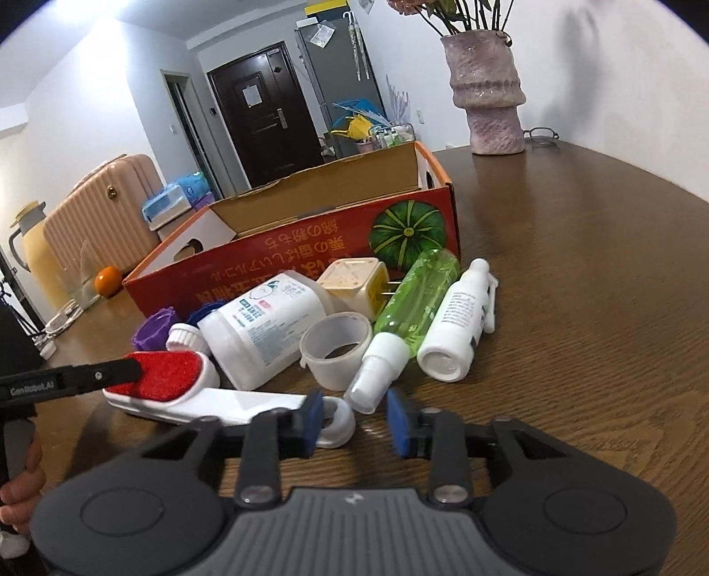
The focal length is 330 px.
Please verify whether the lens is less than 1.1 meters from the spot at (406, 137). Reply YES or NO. NO.
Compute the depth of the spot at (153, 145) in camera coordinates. 2.138 meters.
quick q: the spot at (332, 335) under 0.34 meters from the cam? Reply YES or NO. YES.
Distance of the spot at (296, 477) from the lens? 0.151 meters.
